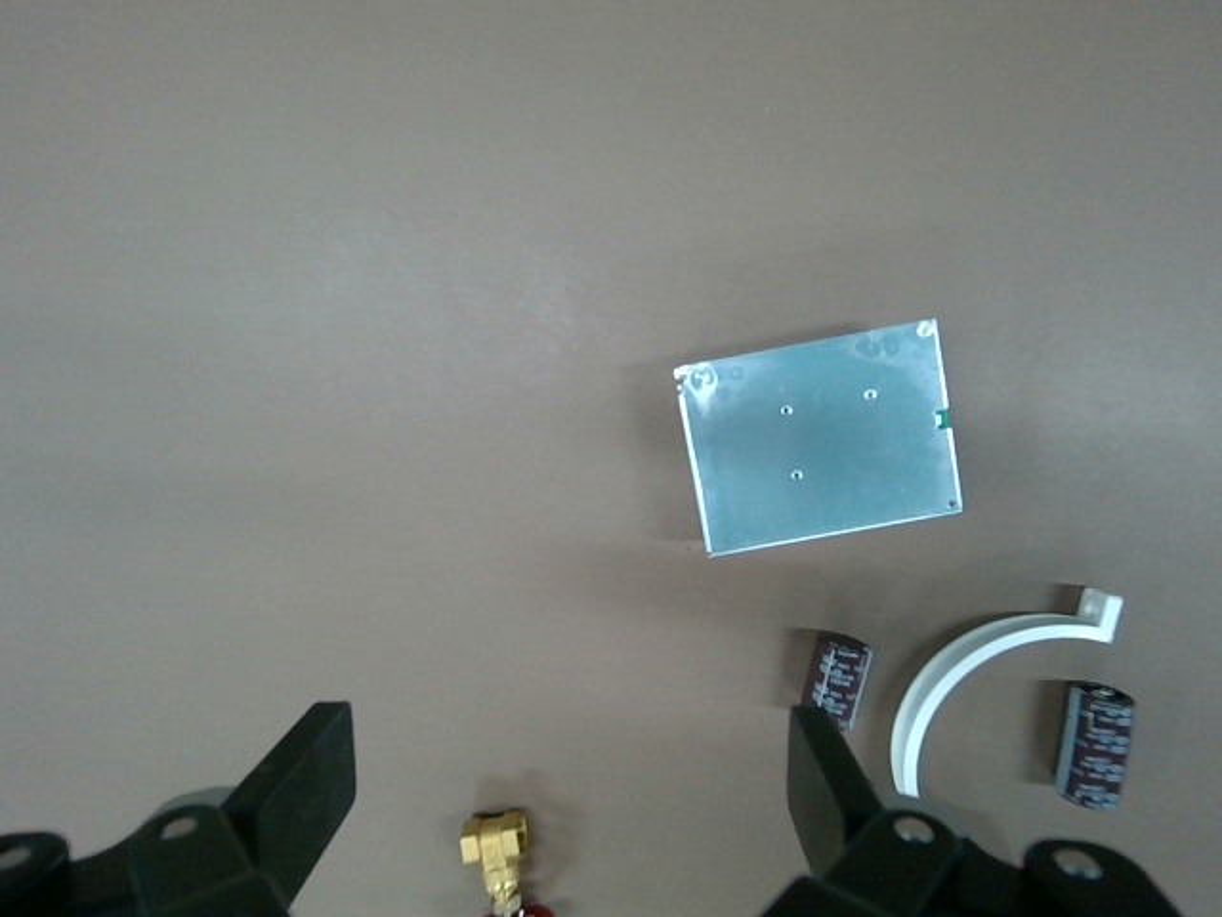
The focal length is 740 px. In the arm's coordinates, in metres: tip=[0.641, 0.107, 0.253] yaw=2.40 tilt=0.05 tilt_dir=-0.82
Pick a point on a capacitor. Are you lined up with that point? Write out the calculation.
Capacitor: pixel (1096, 740)
Going straight down, the gripper lands at: (621, 537)
Gap right in the image ≈ 0.254 m
Gap up in the image ≈ -0.110 m
Image right, in the arm's axes = (cos(yaw), sin(yaw)) = (cos(2.40), sin(2.40)) = (-0.737, 0.675)
Image up, in the arm's axes = (-sin(yaw), cos(yaw)) = (-0.675, -0.737)
Move = gap right * image right + gap up * image up = 0.254 * (-0.737, 0.675) + (-0.110) * (-0.675, -0.737) = (-0.113, 0.253) m
New position = tip + move = (0.641, 0.107) + (-0.113, 0.253) = (0.528, 0.360) m
Distance to move = sqrt((-0.113)^2 + 0.253^2) = 0.277 m
Lined up (within 0.02 m)? 0.277 >= 0.02, so no
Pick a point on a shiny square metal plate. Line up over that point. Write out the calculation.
Shiny square metal plate: pixel (821, 438)
Going straight down, the gripper lands at: (621, 537)
Gap right in the image ≈ 0.103 m
Gap up in the image ≈ 0.056 m
Image right, in the arm's axes = (cos(yaw), sin(yaw)) = (cos(2.40), sin(2.40)) = (-0.737, 0.675)
Image up, in the arm's axes = (-sin(yaw), cos(yaw)) = (-0.675, -0.737)
Move = gap right * image right + gap up * image up = 0.103 * (-0.737, 0.675) + 0.056 * (-0.675, -0.737) = (-0.114, 0.028) m
New position = tip + move = (0.641, 0.107) + (-0.114, 0.028) = (0.527, 0.135) m
Distance to move = sqrt((-0.114)^2 + 0.028^2) = 0.117 m
Already lined up (within 0.02 m)? 0.117 >= 0.02, so no
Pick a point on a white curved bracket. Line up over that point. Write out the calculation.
White curved bracket: pixel (1096, 619)
Going straight down, the gripper lands at: (621, 537)
Gap right in the image ≈ 0.254 m
Gap up in the image ≈ -0.044 m
Image right, in the arm's axes = (cos(yaw), sin(yaw)) = (cos(2.40), sin(2.40)) = (-0.737, 0.675)
Image up, in the arm's axes = (-sin(yaw), cos(yaw)) = (-0.675, -0.737)
Move = gap right * image right + gap up * image up = 0.254 * (-0.737, 0.675) + (-0.044) * (-0.675, -0.737) = (-0.157, 0.204) m
New position = tip + move = (0.641, 0.107) + (-0.157, 0.204) = (0.484, 0.311) m
Distance to move = sqrt((-0.157)^2 + 0.204^2) = 0.257 m
Already lined up (within 0.02 m)? 0.257 >= 0.02, so no
